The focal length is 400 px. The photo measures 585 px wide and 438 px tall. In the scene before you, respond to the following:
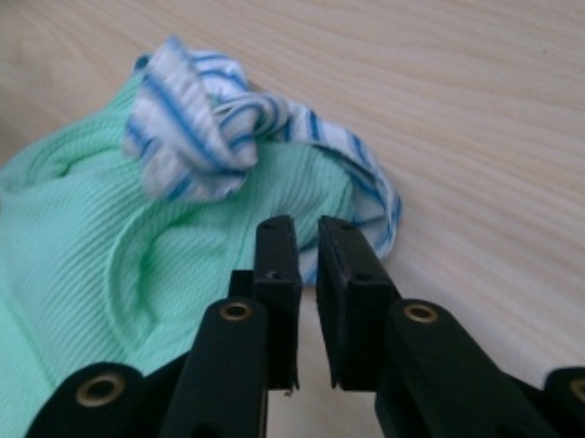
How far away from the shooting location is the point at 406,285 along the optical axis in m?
0.138

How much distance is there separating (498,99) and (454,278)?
8.4 cm

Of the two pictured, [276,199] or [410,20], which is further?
[410,20]

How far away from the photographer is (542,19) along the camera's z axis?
0.192 m

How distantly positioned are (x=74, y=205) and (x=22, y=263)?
28mm

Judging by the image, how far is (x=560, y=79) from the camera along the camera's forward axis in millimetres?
173

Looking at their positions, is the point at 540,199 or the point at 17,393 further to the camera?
the point at 540,199

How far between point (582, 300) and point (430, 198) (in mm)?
56

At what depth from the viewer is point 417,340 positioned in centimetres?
6.3

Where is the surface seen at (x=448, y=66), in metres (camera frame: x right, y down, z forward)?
(0.070, -0.069, 0.185)

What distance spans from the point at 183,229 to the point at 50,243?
1.67 inches

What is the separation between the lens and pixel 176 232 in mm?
128

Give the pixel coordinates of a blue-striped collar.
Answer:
[196, 128]

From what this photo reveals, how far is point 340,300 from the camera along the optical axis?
0.247 ft

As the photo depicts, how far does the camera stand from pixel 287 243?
0.288ft

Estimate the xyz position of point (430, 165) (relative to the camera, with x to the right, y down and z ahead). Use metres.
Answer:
(0.054, -0.021, 0.160)

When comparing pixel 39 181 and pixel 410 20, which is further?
pixel 410 20

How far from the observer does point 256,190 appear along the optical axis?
12.9 cm
